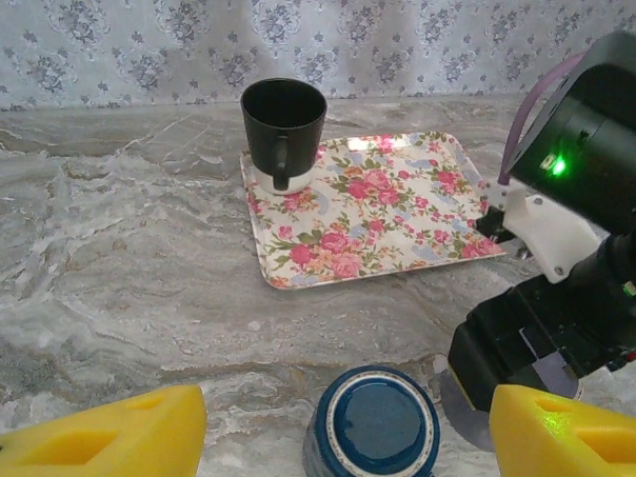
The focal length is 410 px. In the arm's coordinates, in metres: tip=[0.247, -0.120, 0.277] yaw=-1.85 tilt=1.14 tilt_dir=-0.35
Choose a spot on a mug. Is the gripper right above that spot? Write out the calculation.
Mug: pixel (284, 110)
Spot straight below the gripper: below the picture
Offset right in the picture ≈ -0.045 m
Offset up in the picture ≈ 0.382 m
Picture right, in the arm's axes = (cos(yaw), sin(yaw)) = (cos(-1.85), sin(-1.85)) = (-0.276, -0.961)
Picture up, in the arm's axes = (-sin(yaw), cos(yaw)) = (0.961, -0.276)
Move = offset right · picture right + offset up · picture up = -0.045 · (-0.276, -0.961) + 0.382 · (0.961, -0.276) = (0.380, -0.062) m
Goal = tip + move = (0.247, -0.120) + (0.380, -0.062) = (0.627, -0.182) m
Length of the move = √(0.380² + (-0.062)²) = 0.385 m
Lined up (within 0.02 m)? 0.385 ≥ 0.02, so no
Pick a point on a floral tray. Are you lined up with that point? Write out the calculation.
Floral tray: pixel (392, 204)
Spot straight below the gripper: below the picture
Offset right in the picture ≈ 0.089 m
Offset up in the picture ≈ 0.327 m
Picture right, in the arm's axes = (cos(yaw), sin(yaw)) = (cos(-1.85), sin(-1.85)) = (-0.276, -0.961)
Picture up, in the arm's axes = (-sin(yaw), cos(yaw)) = (0.961, -0.276)
Move = offset right · picture right + offset up · picture up = 0.089 · (-0.276, -0.961) + 0.327 · (0.961, -0.276) = (0.290, -0.176) m
Goal = tip + move = (0.247, -0.120) + (0.290, -0.176) = (0.537, -0.296) m
Length of the move = √(0.290² + (-0.176)²) = 0.339 m
Lined up (within 0.02 m)? 0.339 ≥ 0.02, so no
